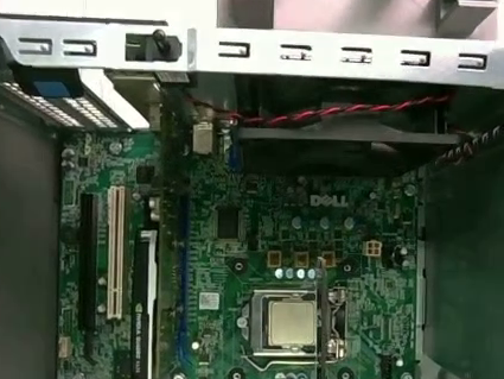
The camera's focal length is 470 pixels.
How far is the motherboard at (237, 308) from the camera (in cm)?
32.1
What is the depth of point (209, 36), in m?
0.166
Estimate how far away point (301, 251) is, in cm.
32.5
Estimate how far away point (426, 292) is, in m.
0.338
